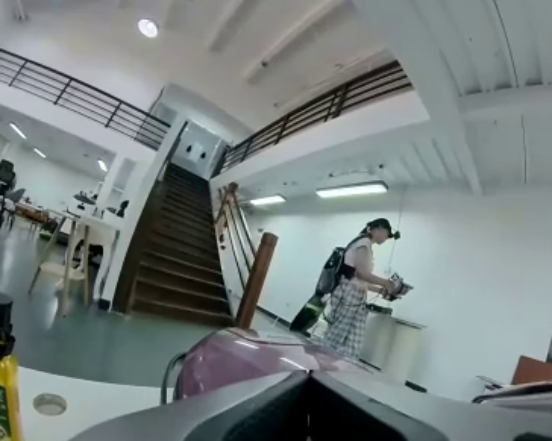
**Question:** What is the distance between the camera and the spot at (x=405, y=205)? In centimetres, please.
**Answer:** 288.7 centimetres

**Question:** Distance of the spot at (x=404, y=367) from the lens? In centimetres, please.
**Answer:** 173.7 centimetres

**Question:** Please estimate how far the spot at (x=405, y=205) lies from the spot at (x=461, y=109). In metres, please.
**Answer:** 1.653 metres

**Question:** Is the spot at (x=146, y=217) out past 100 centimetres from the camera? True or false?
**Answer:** true

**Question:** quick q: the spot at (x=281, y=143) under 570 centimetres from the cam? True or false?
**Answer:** true

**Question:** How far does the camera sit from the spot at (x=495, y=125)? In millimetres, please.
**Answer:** 1474 millimetres

